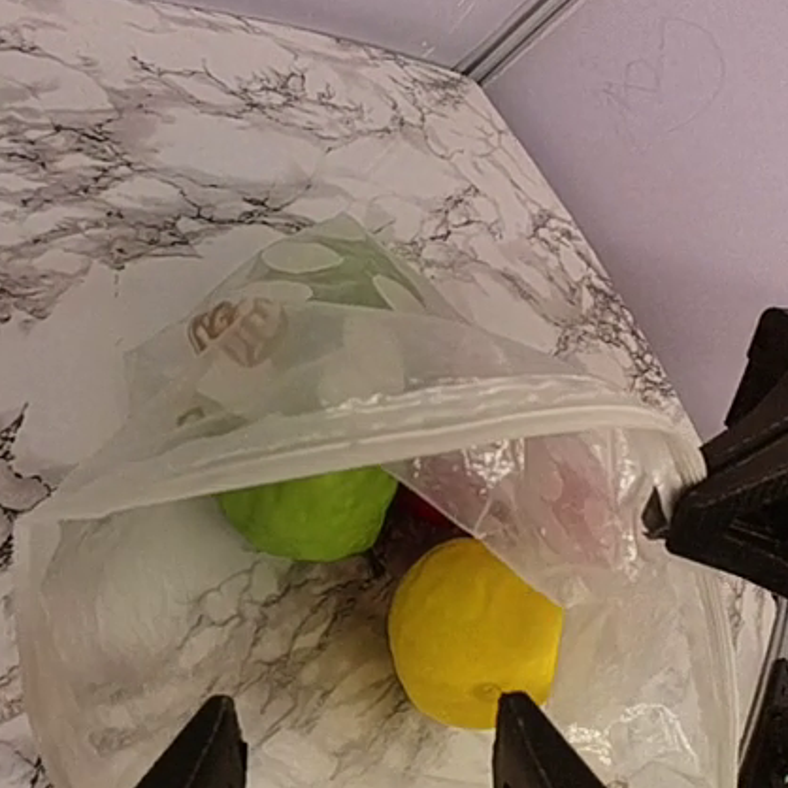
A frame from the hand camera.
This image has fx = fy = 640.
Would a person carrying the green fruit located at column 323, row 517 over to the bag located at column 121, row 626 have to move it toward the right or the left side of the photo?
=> left
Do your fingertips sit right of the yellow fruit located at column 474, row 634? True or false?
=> False.
